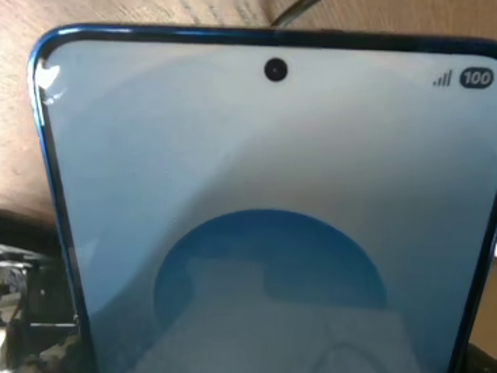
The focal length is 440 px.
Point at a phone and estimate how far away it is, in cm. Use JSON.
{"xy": [283, 162], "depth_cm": 6.6}
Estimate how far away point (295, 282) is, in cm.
7.6
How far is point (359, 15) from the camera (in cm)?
20.7
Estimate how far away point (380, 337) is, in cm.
8.0
